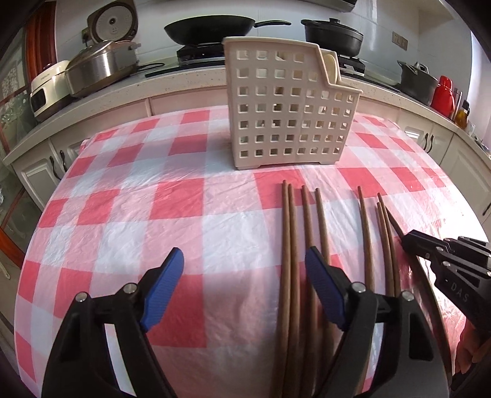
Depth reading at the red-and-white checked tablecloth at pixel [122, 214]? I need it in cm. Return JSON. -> {"answer_cm": 17.6}
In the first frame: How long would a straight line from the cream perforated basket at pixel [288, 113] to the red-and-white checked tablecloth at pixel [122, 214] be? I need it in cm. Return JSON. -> {"answer_cm": 20.5}
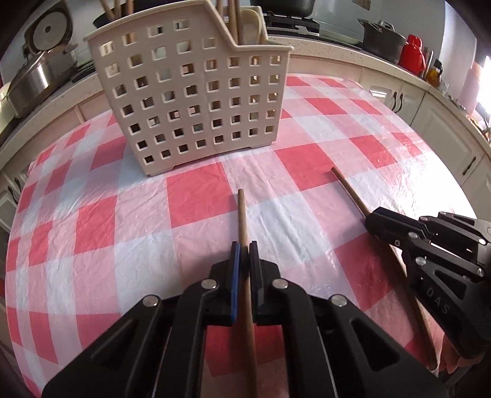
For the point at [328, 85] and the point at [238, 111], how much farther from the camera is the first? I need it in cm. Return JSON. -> {"answer_cm": 17.8}
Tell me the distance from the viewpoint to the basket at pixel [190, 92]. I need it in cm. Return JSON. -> {"answer_cm": 12.2}
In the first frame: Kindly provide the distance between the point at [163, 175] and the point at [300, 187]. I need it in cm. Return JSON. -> {"answer_cm": 16.2}
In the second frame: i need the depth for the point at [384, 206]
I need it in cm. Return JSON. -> {"answer_cm": 15.3}
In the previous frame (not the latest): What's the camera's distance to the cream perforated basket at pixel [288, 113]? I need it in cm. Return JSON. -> {"answer_cm": 17.3}
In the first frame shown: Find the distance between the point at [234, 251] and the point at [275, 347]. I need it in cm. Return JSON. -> {"answer_cm": 8.3}
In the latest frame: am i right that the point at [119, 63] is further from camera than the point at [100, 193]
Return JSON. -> {"answer": false}
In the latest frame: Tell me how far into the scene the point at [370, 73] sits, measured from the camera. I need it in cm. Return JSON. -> {"answer_cm": 38.8}
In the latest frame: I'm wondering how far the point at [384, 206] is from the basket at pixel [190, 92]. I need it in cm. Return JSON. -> {"answer_cm": 20.4}
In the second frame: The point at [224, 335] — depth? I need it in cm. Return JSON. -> {"answer_cm": 9.8}
